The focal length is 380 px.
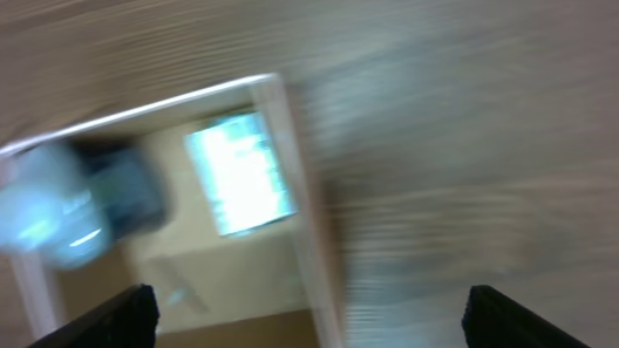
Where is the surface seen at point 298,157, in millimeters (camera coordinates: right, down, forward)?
(-9, -14, 323)

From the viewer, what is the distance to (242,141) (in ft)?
0.987

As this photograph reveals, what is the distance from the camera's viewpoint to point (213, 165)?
0.304 meters

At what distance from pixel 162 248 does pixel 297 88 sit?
0.189 m

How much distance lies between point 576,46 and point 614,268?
176 millimetres

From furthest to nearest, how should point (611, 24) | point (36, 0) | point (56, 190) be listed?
1. point (36, 0)
2. point (611, 24)
3. point (56, 190)

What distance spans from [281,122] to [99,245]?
0.162m

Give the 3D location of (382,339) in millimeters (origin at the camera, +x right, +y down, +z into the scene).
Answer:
(63, 141, 328)

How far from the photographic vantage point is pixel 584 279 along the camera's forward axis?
0.302 meters

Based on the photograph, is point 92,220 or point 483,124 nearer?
point 92,220

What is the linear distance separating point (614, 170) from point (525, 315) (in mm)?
292

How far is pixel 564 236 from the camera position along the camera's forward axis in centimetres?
30.1

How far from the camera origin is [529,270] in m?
0.307

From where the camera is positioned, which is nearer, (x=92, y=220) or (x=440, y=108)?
(x=92, y=220)

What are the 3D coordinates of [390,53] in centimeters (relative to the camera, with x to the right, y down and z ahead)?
(6.6, -9.8, 30.6)

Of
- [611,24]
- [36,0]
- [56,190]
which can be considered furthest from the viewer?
[36,0]

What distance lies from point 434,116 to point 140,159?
0.239 m

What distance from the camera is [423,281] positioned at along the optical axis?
319mm

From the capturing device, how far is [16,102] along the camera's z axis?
13.95 inches

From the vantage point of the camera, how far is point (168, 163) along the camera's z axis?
0.338 m

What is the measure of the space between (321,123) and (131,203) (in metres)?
0.160

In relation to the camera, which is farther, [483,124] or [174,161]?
[174,161]

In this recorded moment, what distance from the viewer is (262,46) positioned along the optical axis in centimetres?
31.9
